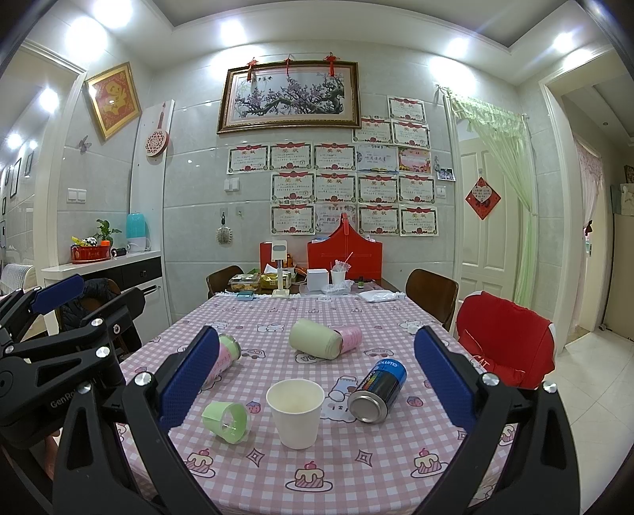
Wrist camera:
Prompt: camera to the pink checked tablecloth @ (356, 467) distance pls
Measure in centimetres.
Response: roughly 22.3cm

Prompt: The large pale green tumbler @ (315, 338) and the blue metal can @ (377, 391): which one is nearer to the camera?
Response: the blue metal can

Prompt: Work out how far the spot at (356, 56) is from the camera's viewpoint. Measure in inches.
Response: roughly 53.5in

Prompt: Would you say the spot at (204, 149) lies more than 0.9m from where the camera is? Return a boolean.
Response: true

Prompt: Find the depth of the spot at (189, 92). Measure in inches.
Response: roughly 55.5in

